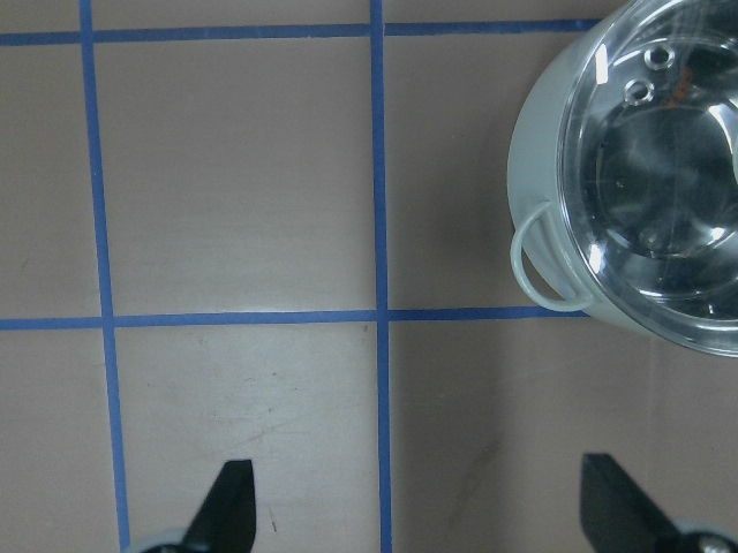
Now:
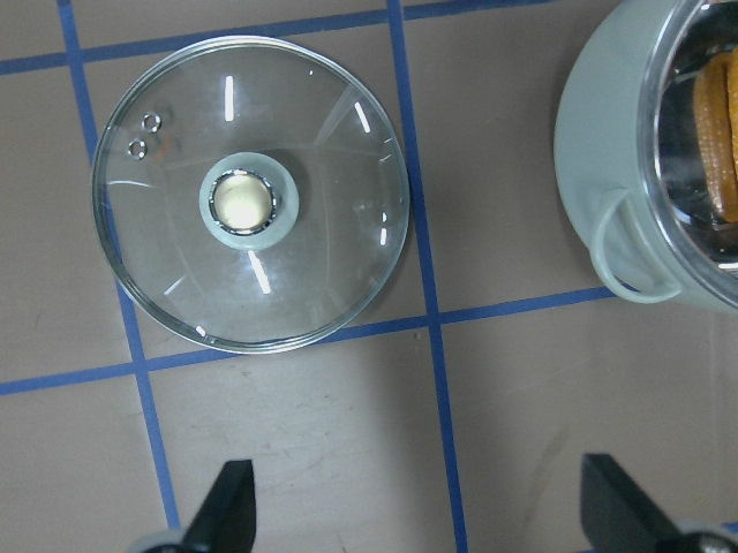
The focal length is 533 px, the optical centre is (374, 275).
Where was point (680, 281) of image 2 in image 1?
[592, 293]
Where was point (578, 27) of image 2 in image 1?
[547, 58]
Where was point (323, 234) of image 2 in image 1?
[289, 221]
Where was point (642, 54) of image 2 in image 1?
[571, 80]
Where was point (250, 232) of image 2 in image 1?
moved
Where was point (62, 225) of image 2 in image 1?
[58, 184]
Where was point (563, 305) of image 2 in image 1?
[508, 318]
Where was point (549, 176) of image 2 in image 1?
[506, 194]
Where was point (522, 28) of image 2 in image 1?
[494, 54]
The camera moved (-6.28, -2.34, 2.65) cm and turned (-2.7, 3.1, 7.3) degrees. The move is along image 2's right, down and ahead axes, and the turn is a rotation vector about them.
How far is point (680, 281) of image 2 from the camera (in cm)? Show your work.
Same point in image 1: (592, 293)
Lens distortion: small
With the camera's turn undone = (592, 293) rotated by (2.7, -3.1, -7.3) degrees = (558, 242)
Disparity in x = 558 - 680 = -122 px
Pixels from centre = 558 - 374 = 184 px
Depth = (focal length · move right - pixels from centre · move ahead) / disparity = (533 · (-6.28) - 184 · 2.65) / (-122) = (-3347.24 - 487.6) / (-122) = -3834.84 / (-122) = 31.4 cm
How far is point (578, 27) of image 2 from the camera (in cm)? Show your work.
Same point in image 1: (547, 58)
Lens distortion: small
With the camera's turn undone = (547, 58) rotated by (2.7, -3.1, -7.3) degrees = (488, 13)
Disparity in x = 488 - 578 = -90 px
Pixels from centre = 488 - 374 = 114 px
Depth = (focal length · move right - pixels from centre · move ahead) / disparity = (533 · (-6.28) - 114 · 2.65) / (-90) = (-3347.24 - 302.1) / (-90) = -3649.34 / (-90) = 40.5 cm
